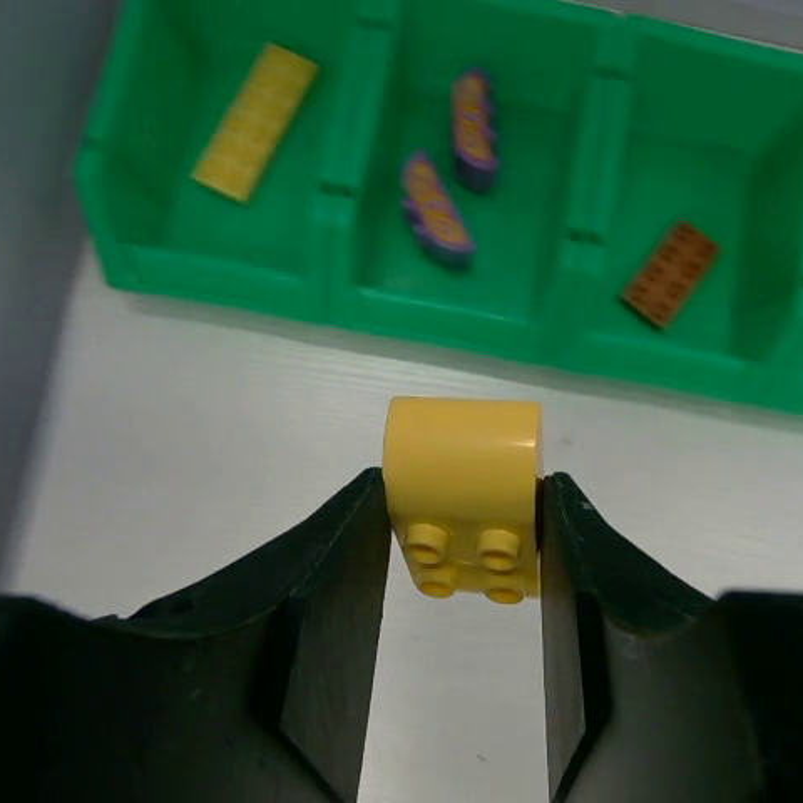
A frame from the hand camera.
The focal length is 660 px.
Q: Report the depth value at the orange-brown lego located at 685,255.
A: 39 centimeters
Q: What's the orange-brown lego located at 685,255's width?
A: 3 centimeters
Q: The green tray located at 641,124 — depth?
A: 40 centimeters
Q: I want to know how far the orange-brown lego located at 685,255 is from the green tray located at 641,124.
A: 9 centimeters
